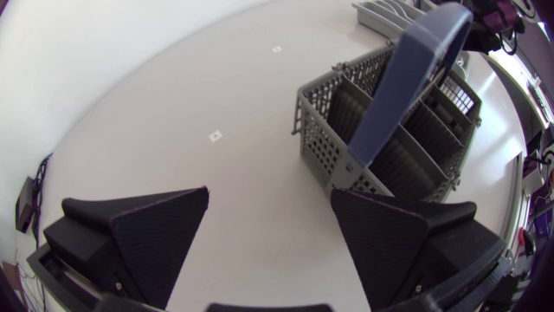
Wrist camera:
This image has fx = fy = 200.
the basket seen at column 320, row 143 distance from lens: 174 mm
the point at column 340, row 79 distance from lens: 177 mm
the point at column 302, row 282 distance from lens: 178 mm
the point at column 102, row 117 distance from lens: 365 mm
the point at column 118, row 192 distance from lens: 257 mm
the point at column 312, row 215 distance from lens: 218 mm
